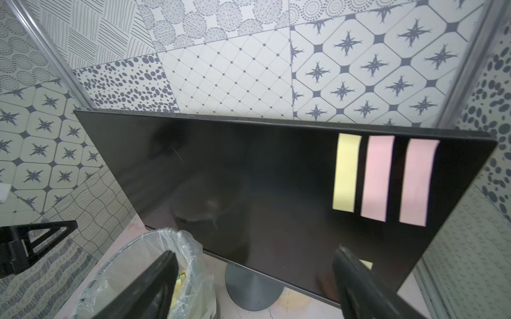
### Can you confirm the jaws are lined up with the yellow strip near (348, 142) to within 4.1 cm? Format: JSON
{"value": false}

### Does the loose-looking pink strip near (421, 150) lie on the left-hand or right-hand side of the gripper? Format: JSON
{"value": "right"}

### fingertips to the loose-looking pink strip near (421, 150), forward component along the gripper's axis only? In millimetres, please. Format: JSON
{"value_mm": 84}

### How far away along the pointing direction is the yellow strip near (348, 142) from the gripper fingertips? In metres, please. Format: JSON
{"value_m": 0.106}

